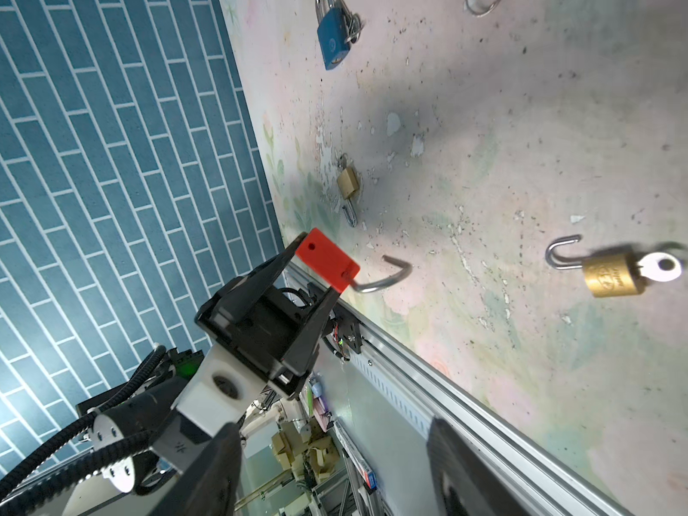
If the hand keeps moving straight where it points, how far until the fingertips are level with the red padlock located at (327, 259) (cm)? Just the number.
10.7
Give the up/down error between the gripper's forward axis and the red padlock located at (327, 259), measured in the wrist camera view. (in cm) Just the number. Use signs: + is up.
0.9
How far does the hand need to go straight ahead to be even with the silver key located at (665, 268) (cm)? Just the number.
5.9
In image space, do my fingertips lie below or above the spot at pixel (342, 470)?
above
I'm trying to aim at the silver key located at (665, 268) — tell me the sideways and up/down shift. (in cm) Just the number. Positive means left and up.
[-15.9, 2.7]
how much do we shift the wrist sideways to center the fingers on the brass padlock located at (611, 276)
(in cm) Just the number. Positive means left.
-14.8
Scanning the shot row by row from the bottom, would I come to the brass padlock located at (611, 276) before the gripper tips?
no
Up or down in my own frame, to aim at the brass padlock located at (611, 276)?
up
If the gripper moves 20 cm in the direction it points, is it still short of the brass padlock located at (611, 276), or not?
no
